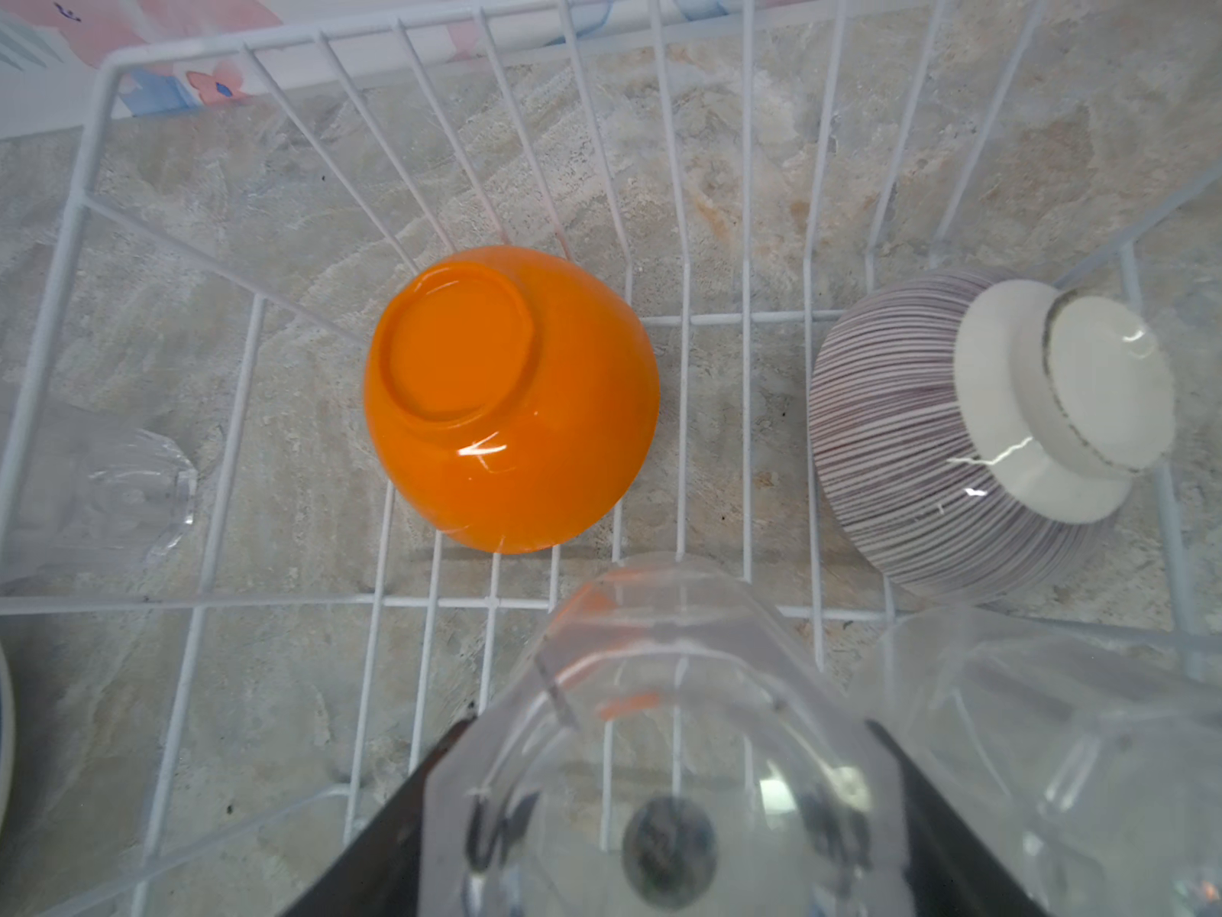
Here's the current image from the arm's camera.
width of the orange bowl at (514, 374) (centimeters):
10.3
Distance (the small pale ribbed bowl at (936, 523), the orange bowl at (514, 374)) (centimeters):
13.4
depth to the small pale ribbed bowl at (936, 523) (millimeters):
148
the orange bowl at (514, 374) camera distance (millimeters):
162
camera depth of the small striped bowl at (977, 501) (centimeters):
14.2
